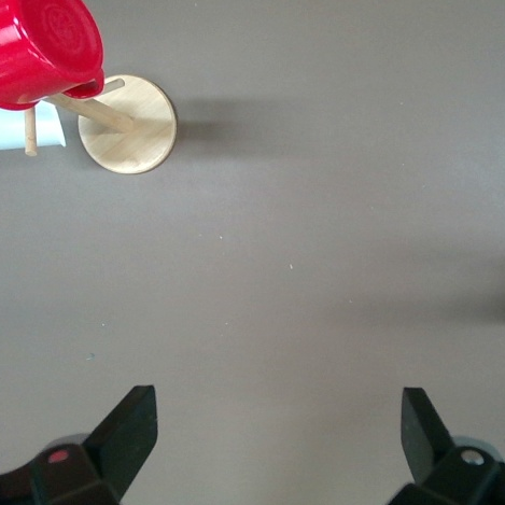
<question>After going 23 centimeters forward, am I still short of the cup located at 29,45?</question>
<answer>No.</answer>
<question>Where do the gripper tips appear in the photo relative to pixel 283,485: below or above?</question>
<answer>Above.</answer>
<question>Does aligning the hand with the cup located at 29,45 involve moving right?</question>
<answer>No.</answer>
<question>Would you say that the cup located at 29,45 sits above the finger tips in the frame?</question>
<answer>Yes.</answer>
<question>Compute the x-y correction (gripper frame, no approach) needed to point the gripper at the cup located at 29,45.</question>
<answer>15.7 centimeters left and 18.0 centimeters up.</answer>
